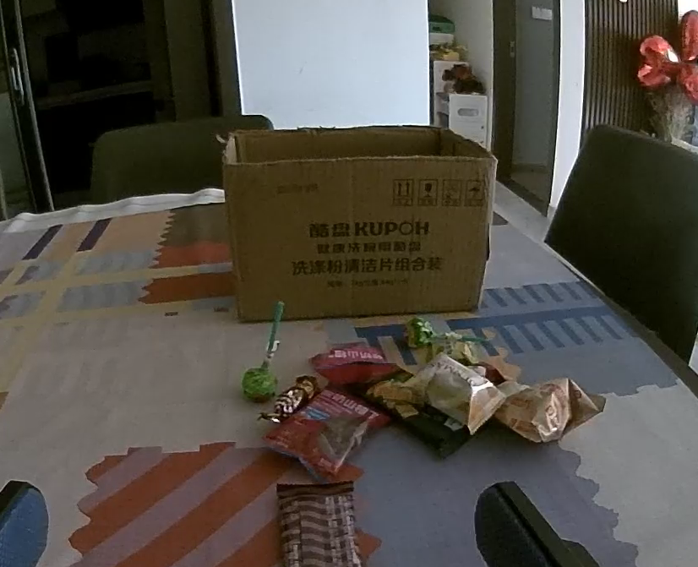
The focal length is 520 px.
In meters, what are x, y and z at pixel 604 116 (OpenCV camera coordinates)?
(1.422, -0.928, 2.506)

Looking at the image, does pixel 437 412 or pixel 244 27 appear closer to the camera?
pixel 437 412

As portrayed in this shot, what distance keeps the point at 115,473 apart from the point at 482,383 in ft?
0.835

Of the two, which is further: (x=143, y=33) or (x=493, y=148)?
(x=493, y=148)

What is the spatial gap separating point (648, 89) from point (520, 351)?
2754 mm

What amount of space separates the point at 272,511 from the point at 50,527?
14.2 cm

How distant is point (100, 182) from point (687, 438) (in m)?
1.015

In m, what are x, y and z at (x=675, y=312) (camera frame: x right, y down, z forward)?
(0.556, 0.031, 0.753)

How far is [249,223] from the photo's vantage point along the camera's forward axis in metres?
0.428

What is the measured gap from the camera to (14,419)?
341 millimetres

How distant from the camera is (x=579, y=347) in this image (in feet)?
1.480

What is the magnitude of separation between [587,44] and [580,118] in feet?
1.353

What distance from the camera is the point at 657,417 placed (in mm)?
360

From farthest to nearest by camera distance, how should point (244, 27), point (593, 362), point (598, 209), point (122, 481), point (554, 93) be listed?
point (554, 93) → point (244, 27) → point (598, 209) → point (593, 362) → point (122, 481)

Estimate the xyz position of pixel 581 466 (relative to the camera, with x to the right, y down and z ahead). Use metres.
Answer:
(0.165, 0.119, 0.318)

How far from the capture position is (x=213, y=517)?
0.278 m

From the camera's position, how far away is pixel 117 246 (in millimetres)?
665

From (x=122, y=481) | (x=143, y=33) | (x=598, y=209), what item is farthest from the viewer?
(x=143, y=33)

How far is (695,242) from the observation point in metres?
0.731

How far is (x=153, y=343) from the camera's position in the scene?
0.445 metres

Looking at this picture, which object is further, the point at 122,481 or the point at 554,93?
the point at 554,93

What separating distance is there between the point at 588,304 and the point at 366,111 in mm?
1258

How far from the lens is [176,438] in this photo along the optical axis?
0.337 m
